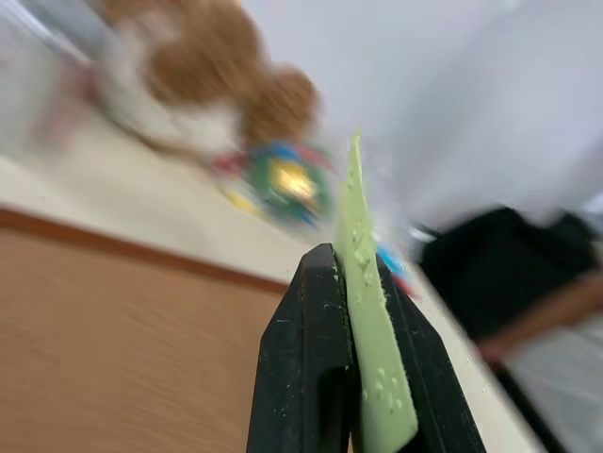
Operator: Say which is more distant from the camera: pixel (177, 176) or pixel (329, 287).
Robot: Pixel (177, 176)
Operator: Estimate depth: pixel (197, 70). [centimeters]
Robot: 29.6 centimetres
Operator: For the log: distance between pixel (177, 176) and pixel (405, 304), in centimeters?
Robot: 37.2 centimetres
Operator: I'd like the distance from the camera to pixel (405, 304). [centimeters]
Robot: 6.9 centimetres
Operator: What's the depth of pixel (199, 147) in this frame, in centimeters?
Robot: 36.8 centimetres
